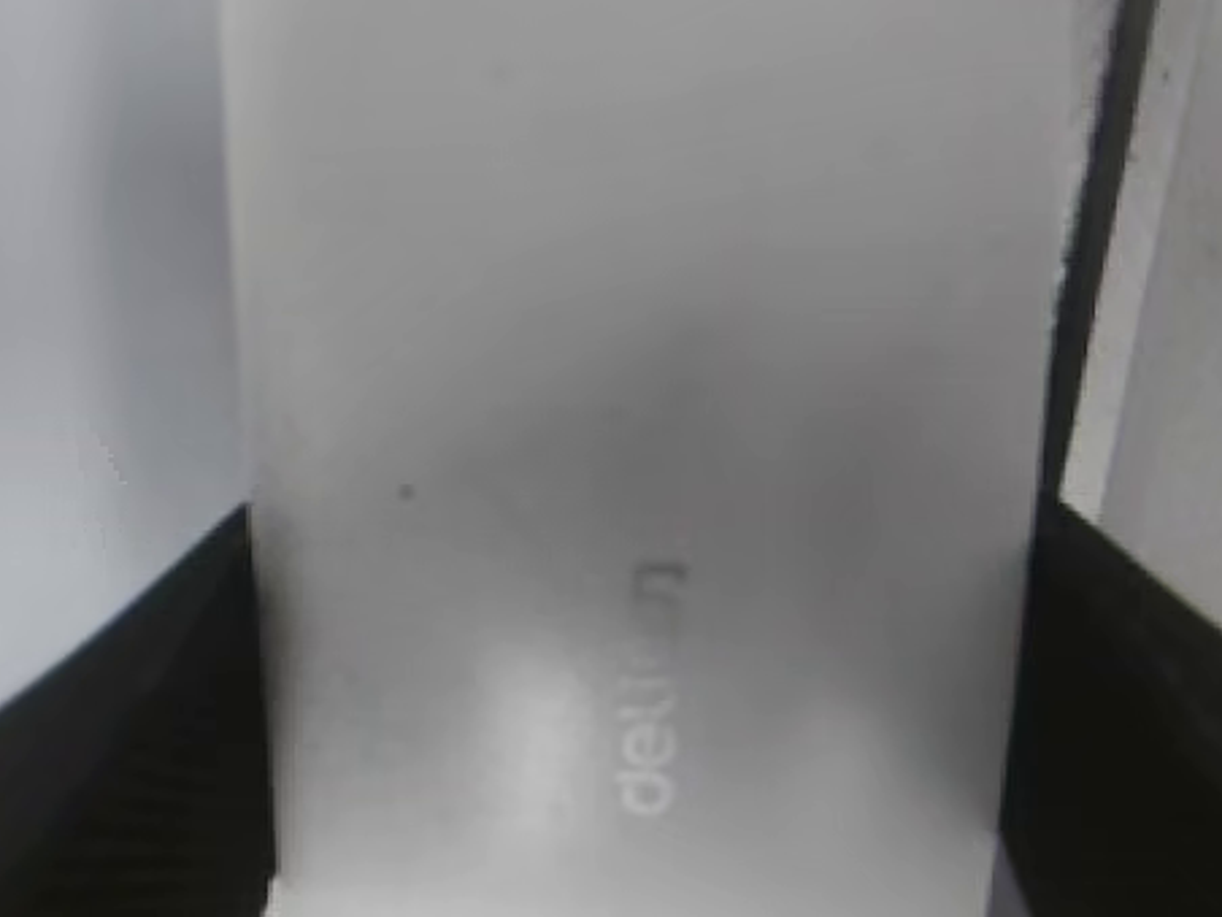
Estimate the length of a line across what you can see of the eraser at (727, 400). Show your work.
Physical span: about 6.0 cm
Edges: (247, 400), (1042, 400)
Span in pixels = 1042 - 247 = 795 px
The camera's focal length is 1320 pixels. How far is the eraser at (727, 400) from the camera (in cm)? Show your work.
Distance from the camera = focal length * physical span / span in pixels = 1320 * 6.0 / 795 = 10.0 cm
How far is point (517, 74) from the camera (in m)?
0.094
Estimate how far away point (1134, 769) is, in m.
0.087
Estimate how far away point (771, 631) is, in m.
0.103
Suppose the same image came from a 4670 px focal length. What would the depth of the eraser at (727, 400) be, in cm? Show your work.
Distance from the camera = focal length * physical span / span in pixels = 4670 * 6.0 / 795 = 35.2 cm
